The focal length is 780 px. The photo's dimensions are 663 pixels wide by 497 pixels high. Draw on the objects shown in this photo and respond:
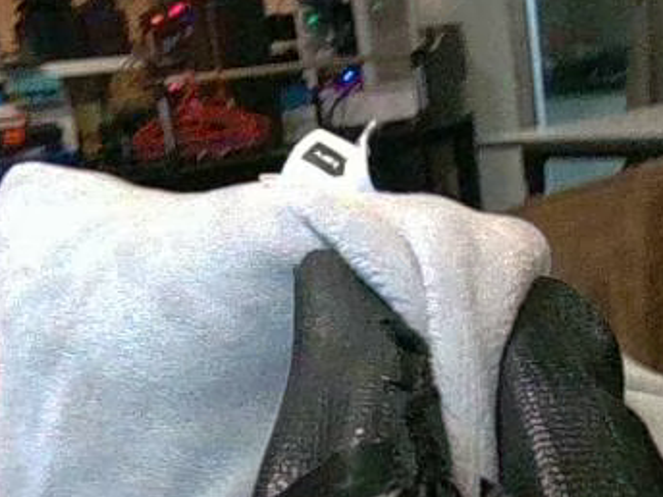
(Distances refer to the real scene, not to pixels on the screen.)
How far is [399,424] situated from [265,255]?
0.147ft

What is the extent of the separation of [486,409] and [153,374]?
0.056m

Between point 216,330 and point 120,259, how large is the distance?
26 millimetres

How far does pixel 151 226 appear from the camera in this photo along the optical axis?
127 mm

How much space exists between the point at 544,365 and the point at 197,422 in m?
0.054

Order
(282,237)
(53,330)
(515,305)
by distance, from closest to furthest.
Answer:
(515,305) < (282,237) < (53,330)

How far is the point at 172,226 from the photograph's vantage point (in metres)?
0.123

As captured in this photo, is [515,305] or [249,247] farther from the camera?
[249,247]

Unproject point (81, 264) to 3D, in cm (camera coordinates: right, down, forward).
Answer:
(-4.0, 0.3, 13.0)

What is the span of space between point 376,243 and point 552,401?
1.08 inches

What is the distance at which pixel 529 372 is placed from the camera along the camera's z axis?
2.73 inches

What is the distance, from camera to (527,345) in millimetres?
73

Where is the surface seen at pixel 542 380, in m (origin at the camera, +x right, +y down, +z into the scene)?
(0.019, 0.012, 0.068)

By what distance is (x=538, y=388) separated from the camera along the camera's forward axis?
0.221ft

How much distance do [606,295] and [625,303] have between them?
0.063 feet

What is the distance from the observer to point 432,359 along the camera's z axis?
2.82 inches

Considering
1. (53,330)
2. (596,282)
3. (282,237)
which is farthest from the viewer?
(596,282)

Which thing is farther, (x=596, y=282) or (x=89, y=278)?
(x=596, y=282)

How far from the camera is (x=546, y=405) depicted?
0.066 m

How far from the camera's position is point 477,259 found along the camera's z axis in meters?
0.083

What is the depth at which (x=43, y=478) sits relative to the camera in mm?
118

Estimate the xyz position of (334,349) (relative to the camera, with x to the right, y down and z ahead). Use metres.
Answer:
(0.000, 0.009, 0.072)
